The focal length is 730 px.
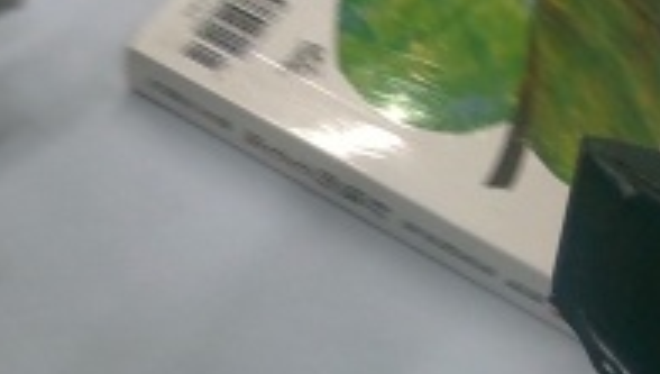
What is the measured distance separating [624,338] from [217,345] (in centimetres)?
8.7

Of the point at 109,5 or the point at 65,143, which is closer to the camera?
the point at 65,143

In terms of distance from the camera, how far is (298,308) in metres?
0.162

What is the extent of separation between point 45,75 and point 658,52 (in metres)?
0.157

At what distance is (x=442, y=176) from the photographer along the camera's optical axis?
0.168 m

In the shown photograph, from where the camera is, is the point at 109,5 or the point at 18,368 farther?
the point at 109,5

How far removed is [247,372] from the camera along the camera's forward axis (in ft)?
0.500

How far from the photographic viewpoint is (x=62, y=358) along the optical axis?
0.478 feet

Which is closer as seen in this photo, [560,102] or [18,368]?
[18,368]

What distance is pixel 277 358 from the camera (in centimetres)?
15.5

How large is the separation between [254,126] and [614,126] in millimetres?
85

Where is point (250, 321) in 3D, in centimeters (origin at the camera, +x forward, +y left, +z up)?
(15.8, 1.8, -2.9)

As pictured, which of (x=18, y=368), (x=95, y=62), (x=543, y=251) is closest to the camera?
(x=18, y=368)

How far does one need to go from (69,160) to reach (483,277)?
3.94 inches

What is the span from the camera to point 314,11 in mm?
186

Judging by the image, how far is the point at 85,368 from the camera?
14.6 cm

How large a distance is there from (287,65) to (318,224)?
39 mm

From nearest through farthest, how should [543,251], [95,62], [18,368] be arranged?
[18,368] → [543,251] → [95,62]

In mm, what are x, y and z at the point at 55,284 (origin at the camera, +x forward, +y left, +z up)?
(153, 60, -22)

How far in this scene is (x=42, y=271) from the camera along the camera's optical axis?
15.4 cm

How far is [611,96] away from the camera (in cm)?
18.9

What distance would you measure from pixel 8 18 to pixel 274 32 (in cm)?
7.3

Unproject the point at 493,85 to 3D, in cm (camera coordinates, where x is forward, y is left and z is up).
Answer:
(18.4, -3.9, 2.4)
